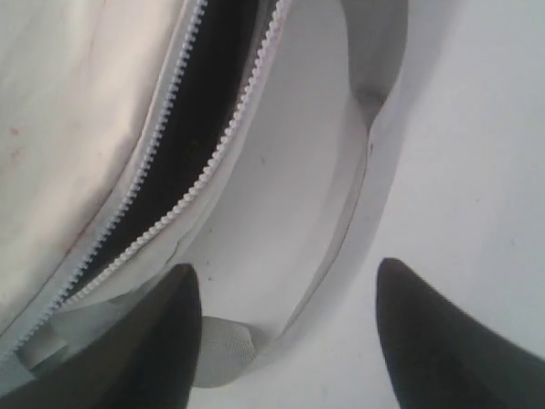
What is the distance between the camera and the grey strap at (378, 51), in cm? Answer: It's roughly 22 centimeters from the lens.
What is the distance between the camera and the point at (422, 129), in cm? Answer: It's roughly 22 centimeters from the lens.
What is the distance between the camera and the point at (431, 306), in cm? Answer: It's roughly 9 centimeters from the lens.
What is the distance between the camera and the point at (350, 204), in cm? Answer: It's roughly 23 centimeters from the lens.
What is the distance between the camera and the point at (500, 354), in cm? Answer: It's roughly 7 centimeters from the lens.
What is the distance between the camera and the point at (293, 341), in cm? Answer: It's roughly 25 centimeters from the lens.
